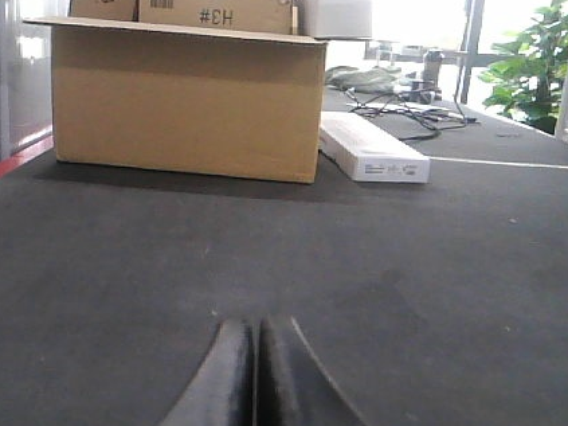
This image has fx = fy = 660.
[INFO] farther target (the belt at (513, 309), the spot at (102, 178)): the spot at (102, 178)
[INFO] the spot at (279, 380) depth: 9 cm
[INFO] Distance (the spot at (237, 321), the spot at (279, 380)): 51 cm
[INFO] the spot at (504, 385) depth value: 53 cm
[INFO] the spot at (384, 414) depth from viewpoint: 48 cm
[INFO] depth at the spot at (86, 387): 47 cm
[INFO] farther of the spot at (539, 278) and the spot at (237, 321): the spot at (539, 278)
